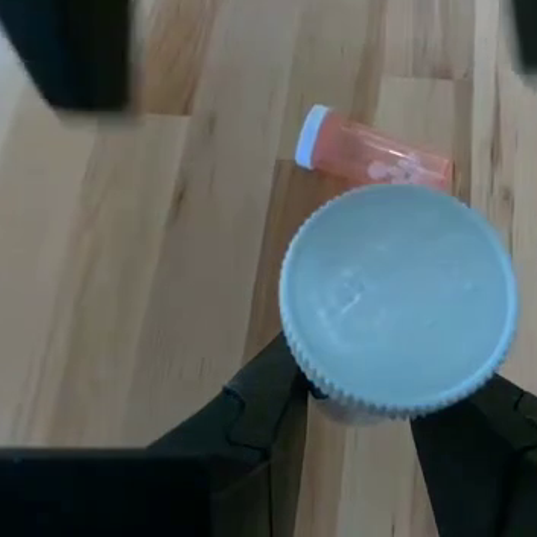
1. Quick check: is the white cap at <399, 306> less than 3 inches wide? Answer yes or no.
yes
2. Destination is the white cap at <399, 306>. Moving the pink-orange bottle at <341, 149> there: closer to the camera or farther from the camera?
closer
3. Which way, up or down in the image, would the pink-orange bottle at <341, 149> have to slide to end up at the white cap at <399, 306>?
down
